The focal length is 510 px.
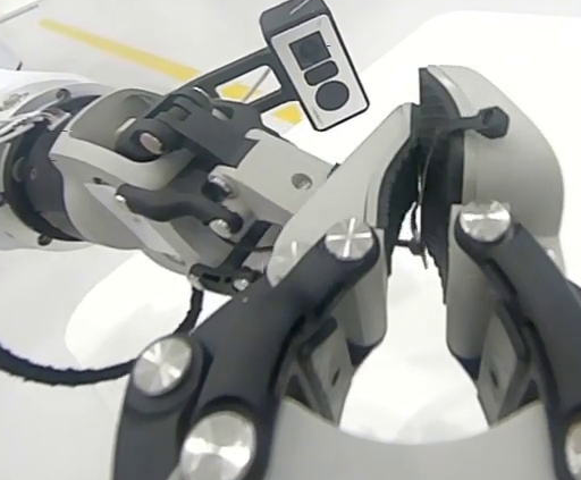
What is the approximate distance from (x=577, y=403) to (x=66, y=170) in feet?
0.587

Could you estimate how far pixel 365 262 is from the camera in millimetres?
85

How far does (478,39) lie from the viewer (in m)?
0.588

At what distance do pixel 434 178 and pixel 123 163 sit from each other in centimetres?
10.6

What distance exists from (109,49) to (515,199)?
11.999 feet

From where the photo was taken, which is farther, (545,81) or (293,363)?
(545,81)

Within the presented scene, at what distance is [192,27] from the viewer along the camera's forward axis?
313.8 cm

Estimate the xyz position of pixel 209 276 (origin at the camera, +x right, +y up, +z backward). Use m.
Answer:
(-0.026, -0.010, -0.198)

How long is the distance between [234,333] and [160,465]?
16mm

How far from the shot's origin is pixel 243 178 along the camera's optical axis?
155mm

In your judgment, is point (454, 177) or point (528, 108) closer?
point (454, 177)

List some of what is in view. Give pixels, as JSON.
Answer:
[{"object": "black zip tie", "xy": [491, 123]}]

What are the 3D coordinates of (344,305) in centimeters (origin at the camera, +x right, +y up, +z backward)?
(0.9, -1.0, -8.6)

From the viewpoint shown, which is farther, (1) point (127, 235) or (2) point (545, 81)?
(2) point (545, 81)

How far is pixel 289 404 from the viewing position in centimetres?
7.4

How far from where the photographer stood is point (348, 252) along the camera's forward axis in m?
0.086

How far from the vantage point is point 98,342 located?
0.495m

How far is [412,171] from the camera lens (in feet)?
0.362
